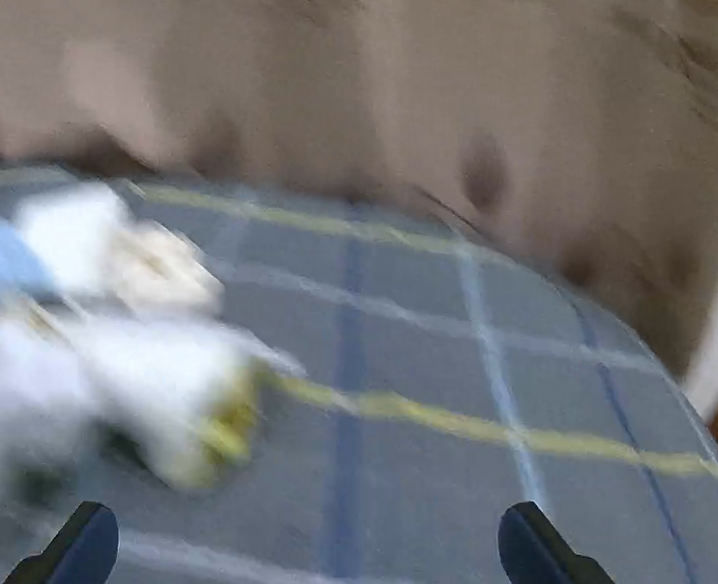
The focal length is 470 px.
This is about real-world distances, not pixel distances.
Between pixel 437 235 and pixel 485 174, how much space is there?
0.093 metres

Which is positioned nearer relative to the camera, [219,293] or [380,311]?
[219,293]

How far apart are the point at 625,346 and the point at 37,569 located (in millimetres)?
446

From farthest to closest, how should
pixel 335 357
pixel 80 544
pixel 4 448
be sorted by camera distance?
pixel 335 357 → pixel 4 448 → pixel 80 544

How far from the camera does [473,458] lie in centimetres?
22.6

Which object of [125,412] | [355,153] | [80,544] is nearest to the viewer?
[80,544]

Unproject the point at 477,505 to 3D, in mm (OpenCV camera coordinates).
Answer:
(57, 96, 198)

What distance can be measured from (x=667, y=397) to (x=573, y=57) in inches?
13.16

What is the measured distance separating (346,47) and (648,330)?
0.460 meters

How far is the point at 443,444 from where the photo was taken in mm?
230

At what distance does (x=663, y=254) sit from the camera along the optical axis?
460mm

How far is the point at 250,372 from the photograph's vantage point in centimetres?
18.7

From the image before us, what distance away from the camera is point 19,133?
39.7cm

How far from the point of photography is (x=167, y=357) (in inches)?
6.34

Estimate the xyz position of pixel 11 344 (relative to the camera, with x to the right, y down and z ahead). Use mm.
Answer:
(-110, 12, 121)

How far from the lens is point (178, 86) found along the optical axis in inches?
15.46

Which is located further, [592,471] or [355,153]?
[355,153]

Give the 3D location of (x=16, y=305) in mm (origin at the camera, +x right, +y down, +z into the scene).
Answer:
(-119, 0, 134)

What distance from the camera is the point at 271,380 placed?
9.33 inches

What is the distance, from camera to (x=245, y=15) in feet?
1.148

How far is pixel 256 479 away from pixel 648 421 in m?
0.293

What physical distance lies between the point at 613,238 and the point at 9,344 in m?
0.574

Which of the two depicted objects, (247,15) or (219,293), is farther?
(247,15)
